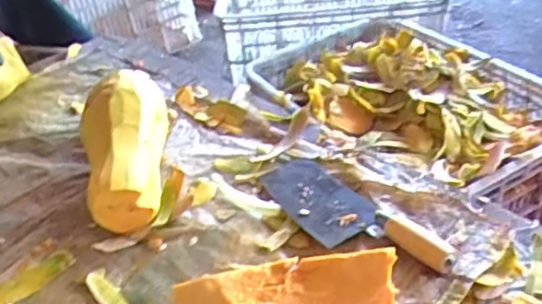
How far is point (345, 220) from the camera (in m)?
0.67
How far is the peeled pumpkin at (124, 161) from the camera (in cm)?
77.5
